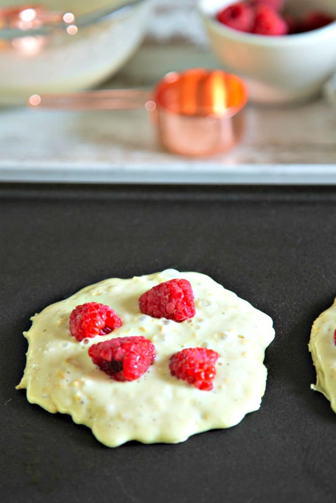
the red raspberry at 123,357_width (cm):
2
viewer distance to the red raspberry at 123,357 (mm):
421
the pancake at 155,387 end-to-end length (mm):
102
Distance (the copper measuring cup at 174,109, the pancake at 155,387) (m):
0.22
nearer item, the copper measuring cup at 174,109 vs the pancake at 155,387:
pancake
